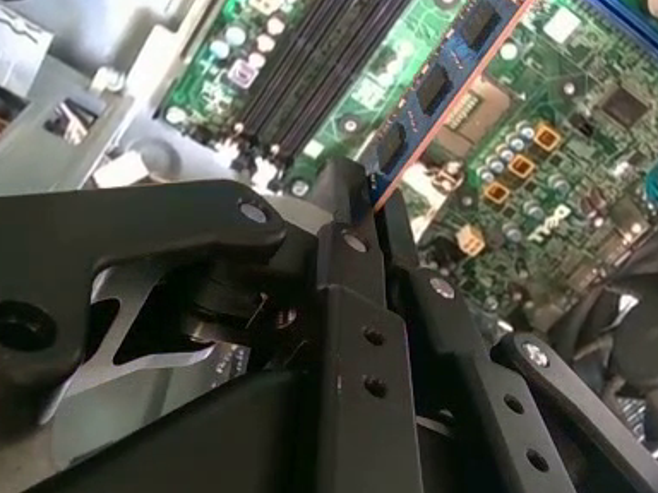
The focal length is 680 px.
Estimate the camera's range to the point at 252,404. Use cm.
About 8.0 cm
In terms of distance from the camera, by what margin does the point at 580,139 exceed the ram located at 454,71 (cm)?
About 19.9 cm
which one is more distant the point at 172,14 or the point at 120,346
The point at 172,14
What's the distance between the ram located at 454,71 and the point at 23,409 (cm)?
About 10.2 cm
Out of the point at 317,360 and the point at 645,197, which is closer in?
The point at 317,360
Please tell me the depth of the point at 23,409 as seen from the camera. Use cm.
About 6.8 cm
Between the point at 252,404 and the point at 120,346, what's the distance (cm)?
About 3.2 cm
